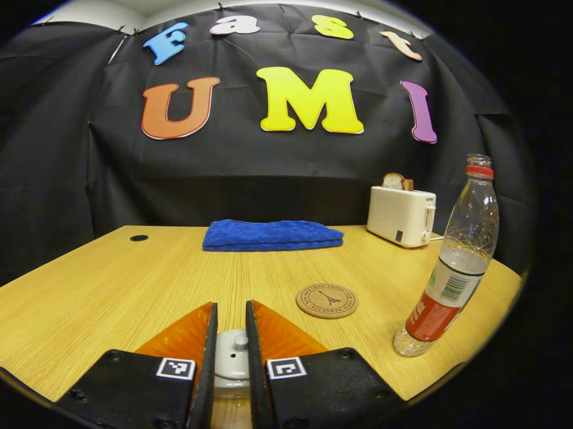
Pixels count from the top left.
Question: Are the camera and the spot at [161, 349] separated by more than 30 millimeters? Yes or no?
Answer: yes

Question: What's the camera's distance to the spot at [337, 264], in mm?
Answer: I'd estimate 381 millimeters.

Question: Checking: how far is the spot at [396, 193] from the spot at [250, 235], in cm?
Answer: 38.8 centimeters or so.

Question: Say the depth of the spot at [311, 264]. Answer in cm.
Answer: Estimated at 38.4 centimeters.

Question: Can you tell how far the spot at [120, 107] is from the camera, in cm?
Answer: The depth is 51.1 centimeters.

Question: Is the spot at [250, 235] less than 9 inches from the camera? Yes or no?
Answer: no

